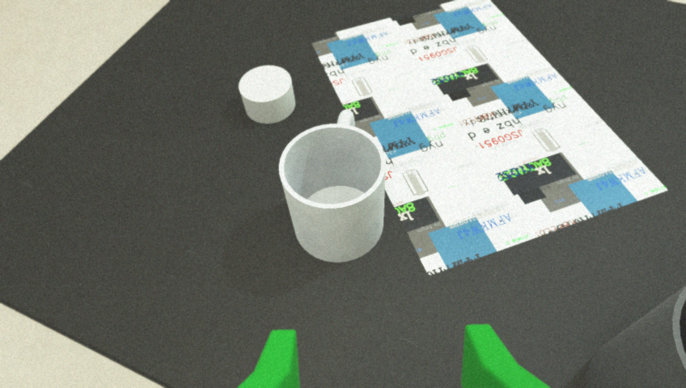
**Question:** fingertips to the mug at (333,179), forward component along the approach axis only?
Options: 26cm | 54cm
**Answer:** 26cm

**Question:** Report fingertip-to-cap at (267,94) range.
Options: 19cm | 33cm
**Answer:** 33cm

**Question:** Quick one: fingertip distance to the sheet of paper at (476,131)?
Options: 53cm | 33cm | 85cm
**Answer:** 33cm

